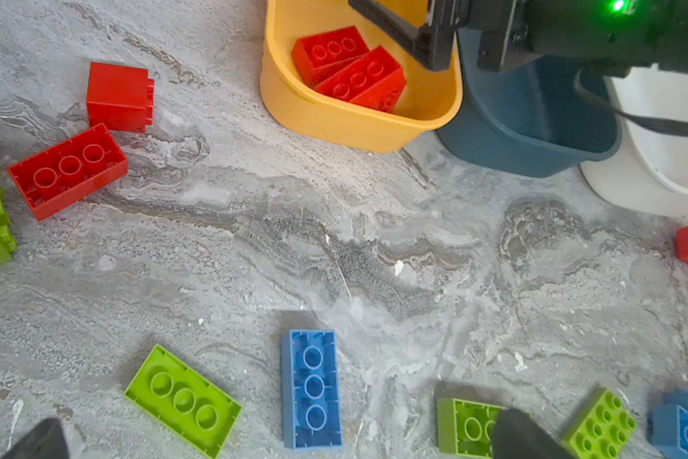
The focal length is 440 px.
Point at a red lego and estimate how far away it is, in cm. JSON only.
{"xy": [76, 167], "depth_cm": 28.9}
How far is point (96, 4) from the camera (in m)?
0.360
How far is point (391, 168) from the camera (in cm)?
38.3
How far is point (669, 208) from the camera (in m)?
0.421
